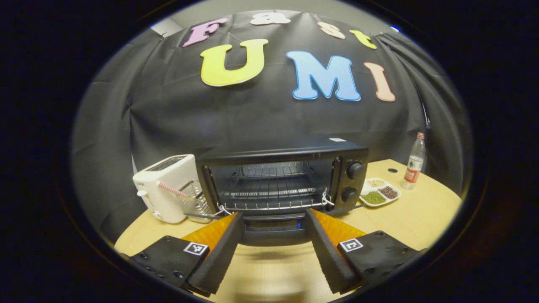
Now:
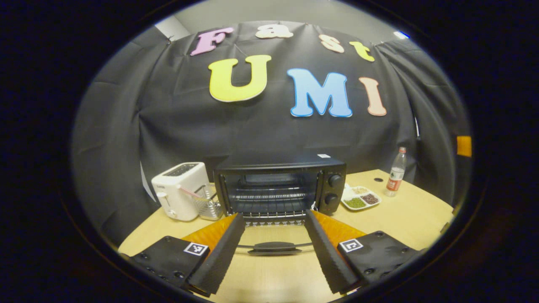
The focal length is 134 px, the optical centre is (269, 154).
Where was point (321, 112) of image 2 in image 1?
[327, 94]
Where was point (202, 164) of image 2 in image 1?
[191, 156]
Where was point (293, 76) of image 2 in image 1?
[293, 58]
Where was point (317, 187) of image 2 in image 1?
[333, 180]
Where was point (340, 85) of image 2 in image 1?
[345, 68]
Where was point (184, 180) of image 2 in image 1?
[166, 175]
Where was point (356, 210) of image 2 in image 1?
[375, 206]
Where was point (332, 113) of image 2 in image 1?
[338, 96]
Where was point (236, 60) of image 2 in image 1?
[229, 46]
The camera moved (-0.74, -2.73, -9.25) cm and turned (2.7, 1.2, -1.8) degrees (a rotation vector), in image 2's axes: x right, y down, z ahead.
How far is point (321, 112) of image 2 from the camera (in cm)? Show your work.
Same point in image 1: (327, 94)
Lens distortion: too large to triangulate
Depth by eye ≈ 65.2 cm
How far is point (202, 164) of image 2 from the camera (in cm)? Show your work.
Same point in image 1: (191, 156)
Lens distortion: too large to triangulate
Depth by eye ≈ 50.5 cm
